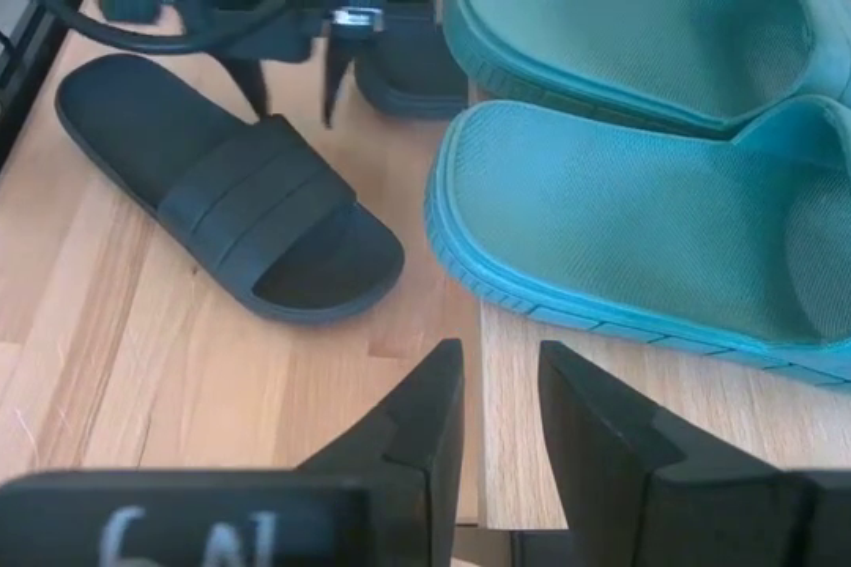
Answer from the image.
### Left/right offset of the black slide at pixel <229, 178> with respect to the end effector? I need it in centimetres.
Left 14.2 cm.

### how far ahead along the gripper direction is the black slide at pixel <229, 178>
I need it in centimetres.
~19.6 cm.

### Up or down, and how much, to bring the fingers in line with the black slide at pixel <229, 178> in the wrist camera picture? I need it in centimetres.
Up 1.0 cm.

